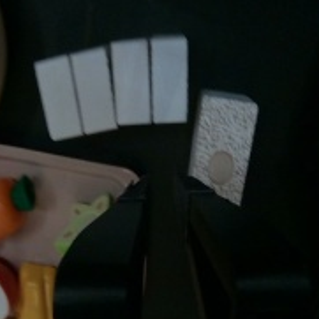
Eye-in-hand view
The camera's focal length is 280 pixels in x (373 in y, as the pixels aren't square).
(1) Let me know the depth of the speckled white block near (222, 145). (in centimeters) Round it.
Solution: 19
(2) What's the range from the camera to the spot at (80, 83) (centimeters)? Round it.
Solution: 17
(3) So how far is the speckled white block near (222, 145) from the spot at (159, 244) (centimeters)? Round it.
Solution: 9
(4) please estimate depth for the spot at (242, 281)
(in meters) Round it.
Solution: 0.07
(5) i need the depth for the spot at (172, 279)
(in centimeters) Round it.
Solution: 25
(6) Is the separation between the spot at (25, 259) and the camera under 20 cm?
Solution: No.
